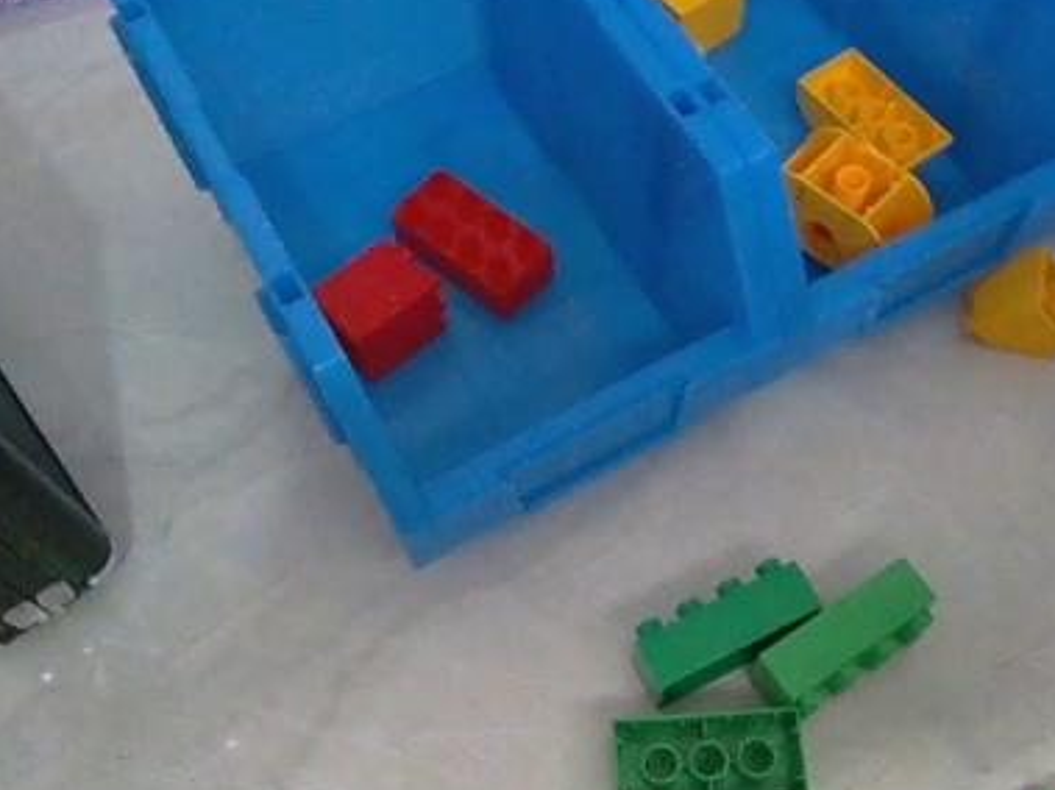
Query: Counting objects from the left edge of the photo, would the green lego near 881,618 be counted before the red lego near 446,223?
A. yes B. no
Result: B
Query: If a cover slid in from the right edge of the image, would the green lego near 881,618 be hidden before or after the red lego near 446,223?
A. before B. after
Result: A
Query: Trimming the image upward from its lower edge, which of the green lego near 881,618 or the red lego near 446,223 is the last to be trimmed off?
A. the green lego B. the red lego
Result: B
